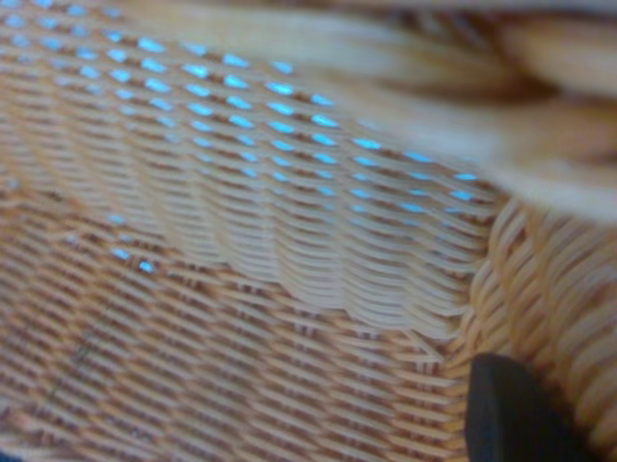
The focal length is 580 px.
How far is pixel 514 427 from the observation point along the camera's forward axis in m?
0.09

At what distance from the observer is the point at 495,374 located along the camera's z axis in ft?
0.36

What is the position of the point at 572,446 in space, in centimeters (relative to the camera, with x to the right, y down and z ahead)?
(4.0, 3.2, 8.8)

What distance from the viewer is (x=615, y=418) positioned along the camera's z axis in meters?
0.09

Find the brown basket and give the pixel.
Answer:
(242, 290)

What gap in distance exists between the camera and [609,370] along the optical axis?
88 mm

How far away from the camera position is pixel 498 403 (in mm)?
102

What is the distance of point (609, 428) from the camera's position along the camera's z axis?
0.09 metres

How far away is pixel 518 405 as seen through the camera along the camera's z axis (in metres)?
0.10

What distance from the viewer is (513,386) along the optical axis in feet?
0.35
